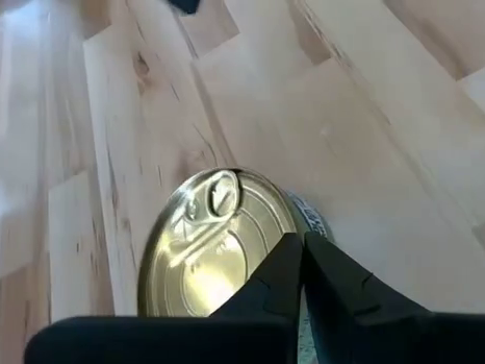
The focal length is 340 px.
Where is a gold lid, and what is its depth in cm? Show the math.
Pixel: (225, 219)
Endpoints: (140, 308), (266, 180)
Apparent size = sqrt((266 - 140)^2 + (308 - 180)^2) = 180 px
Real size: about 7.4 cm
Depth = focal length * real size / apparent size = 340 * 7.4 / 180 = 14.0 cm
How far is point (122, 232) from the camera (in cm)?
20.7
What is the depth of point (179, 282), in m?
0.134
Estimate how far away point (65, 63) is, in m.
0.306
